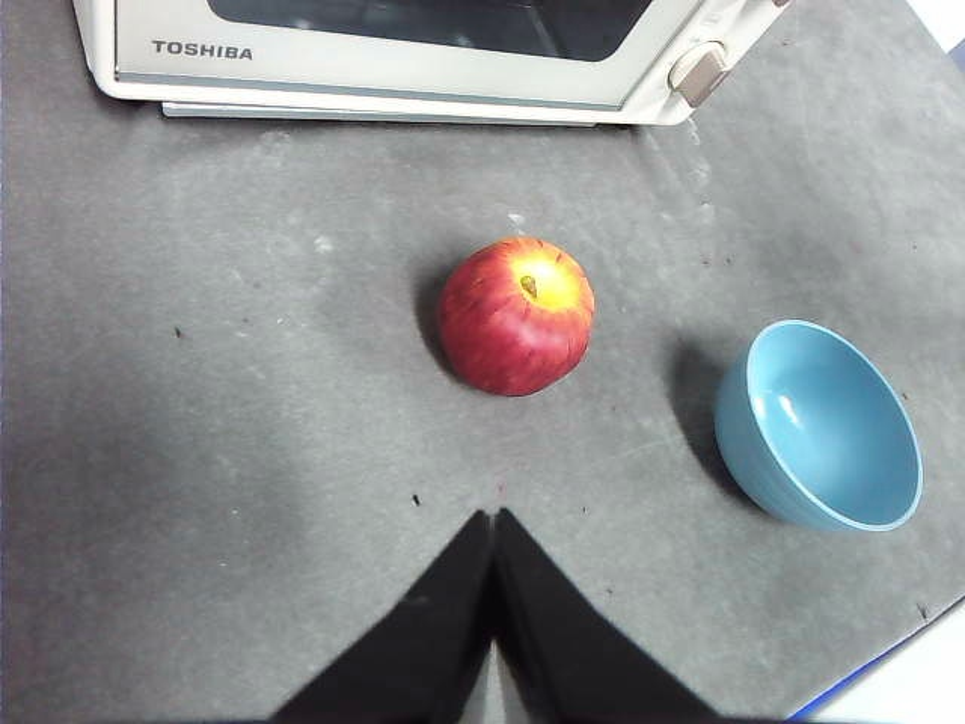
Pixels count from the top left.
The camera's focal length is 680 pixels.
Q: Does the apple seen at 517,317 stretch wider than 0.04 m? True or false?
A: True.
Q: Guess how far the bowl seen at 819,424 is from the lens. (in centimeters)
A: 42.5 cm.
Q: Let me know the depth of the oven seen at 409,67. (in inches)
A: 13.9 in.
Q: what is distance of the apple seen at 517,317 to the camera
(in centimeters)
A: 30.0 cm.
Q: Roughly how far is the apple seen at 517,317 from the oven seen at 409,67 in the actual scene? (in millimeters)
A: 152 mm.
